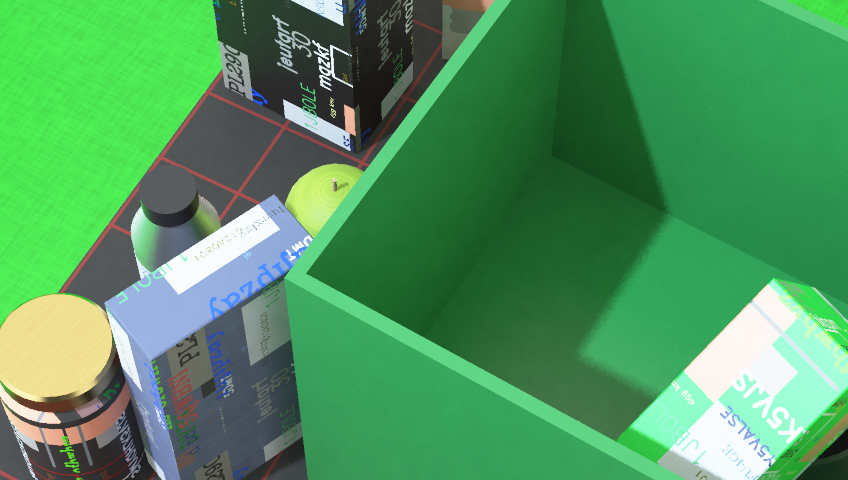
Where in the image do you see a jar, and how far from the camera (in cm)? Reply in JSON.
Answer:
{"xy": [68, 391], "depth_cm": 97.7}

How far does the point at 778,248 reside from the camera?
1.132 metres

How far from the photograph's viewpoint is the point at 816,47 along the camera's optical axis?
38.58 inches

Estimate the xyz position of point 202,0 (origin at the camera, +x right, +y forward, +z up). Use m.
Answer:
(-0.245, 2.207, 0.265)

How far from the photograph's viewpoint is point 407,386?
911 mm

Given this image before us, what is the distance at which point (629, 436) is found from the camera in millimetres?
926

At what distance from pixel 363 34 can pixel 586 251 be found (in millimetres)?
182

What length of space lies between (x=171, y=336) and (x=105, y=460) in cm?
14.0

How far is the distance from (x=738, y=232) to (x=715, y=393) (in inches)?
9.79

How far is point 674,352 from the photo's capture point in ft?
3.677

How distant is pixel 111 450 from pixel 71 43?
120.7 cm

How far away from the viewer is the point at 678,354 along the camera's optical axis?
1.120m

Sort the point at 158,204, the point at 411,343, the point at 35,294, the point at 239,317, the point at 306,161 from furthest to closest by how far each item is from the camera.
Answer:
the point at 35,294
the point at 306,161
the point at 158,204
the point at 239,317
the point at 411,343

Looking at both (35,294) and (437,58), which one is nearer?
(437,58)

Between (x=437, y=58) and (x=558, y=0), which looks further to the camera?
(x=437, y=58)

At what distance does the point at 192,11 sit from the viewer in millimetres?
2199

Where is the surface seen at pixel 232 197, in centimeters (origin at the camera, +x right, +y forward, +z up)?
(-11.3, 117.8, 2.5)

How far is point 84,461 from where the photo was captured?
1.030 meters
